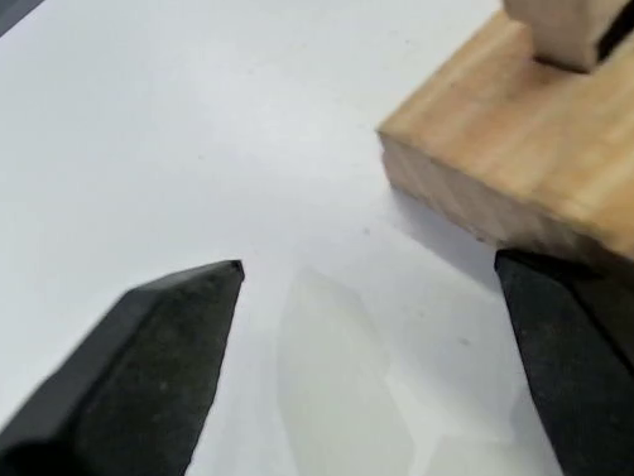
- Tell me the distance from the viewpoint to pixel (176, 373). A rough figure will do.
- 70 mm.
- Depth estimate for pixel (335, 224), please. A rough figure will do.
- 131 mm.
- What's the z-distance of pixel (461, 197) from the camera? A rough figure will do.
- 99 mm.
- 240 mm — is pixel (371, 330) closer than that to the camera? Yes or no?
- Yes.
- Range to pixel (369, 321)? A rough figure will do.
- 110 mm.
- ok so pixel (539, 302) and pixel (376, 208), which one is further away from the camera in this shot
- Pixel (376, 208).
